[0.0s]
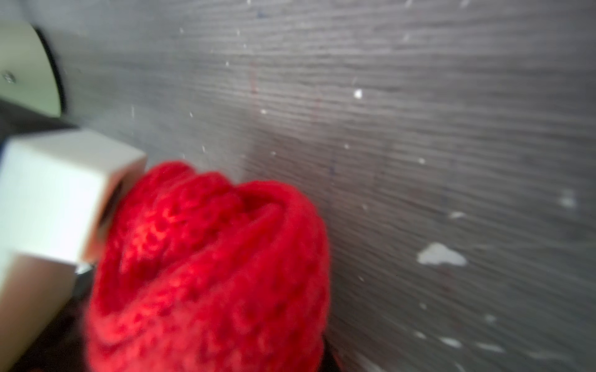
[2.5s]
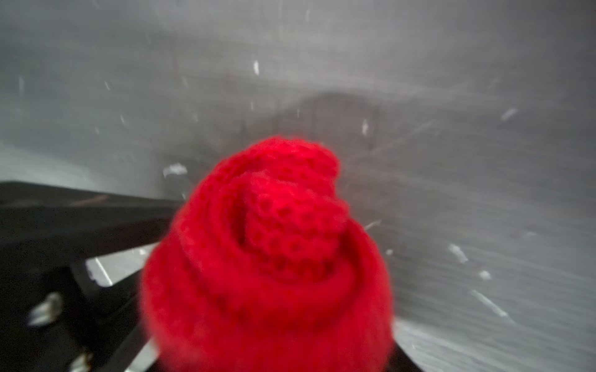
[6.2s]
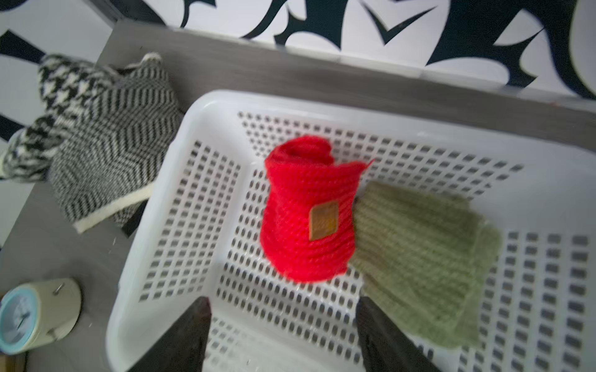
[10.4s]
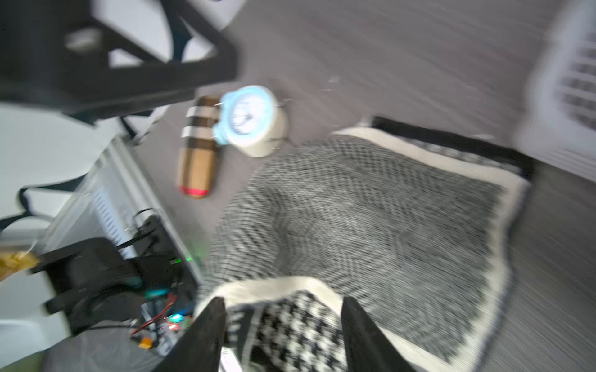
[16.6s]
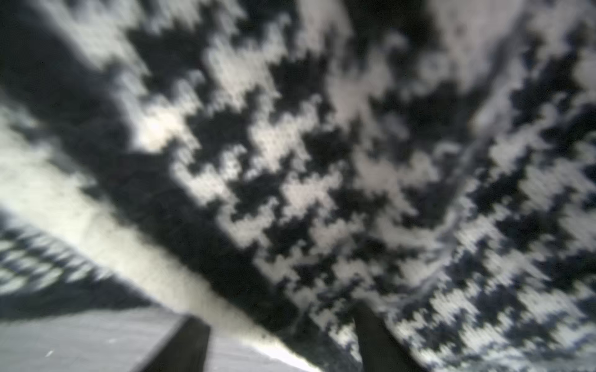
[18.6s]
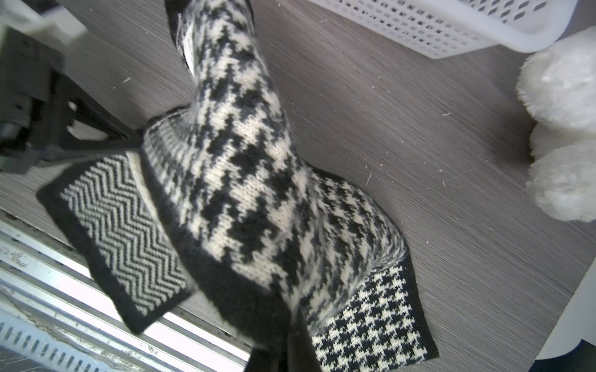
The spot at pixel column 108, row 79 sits 25.0 centimetres from the camera.
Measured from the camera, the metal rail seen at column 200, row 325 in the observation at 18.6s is 27.8 centimetres away.
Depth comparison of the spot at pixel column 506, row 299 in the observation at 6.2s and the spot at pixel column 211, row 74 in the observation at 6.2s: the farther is the spot at pixel column 211, row 74 in the observation at 6.2s.
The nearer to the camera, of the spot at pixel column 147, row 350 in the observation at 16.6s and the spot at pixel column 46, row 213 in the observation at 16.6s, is the spot at pixel column 46, row 213 in the observation at 16.6s.
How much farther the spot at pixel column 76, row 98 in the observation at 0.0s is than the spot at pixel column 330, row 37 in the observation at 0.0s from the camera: 15.9 centimetres.
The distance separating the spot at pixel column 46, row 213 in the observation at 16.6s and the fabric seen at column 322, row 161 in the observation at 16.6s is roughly 8.5 centimetres.
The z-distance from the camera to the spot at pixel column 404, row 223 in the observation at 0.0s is 6.3 centimetres.
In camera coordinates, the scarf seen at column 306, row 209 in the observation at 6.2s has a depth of 18.7 centimetres.
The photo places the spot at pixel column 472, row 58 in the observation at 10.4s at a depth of 24.6 centimetres.
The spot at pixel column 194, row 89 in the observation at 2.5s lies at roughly 9.4 centimetres from the camera.
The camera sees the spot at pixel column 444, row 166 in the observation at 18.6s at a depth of 28.2 centimetres.
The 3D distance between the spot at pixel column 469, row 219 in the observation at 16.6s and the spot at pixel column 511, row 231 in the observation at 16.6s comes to 1.6 centimetres.
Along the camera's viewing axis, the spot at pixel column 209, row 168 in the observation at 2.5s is 10.3 centimetres out.
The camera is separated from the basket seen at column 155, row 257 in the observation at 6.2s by 20.5 centimetres.
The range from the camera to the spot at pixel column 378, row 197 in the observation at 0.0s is 6.5 centimetres.
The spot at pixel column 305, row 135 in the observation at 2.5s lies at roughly 8.6 centimetres from the camera.
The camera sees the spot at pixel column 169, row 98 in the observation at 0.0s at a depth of 11.5 centimetres.
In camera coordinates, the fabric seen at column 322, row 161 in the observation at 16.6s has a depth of 7.2 centimetres.
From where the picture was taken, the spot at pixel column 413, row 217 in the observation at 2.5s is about 8.3 centimetres away.
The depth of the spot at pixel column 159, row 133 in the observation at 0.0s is 13.3 centimetres.
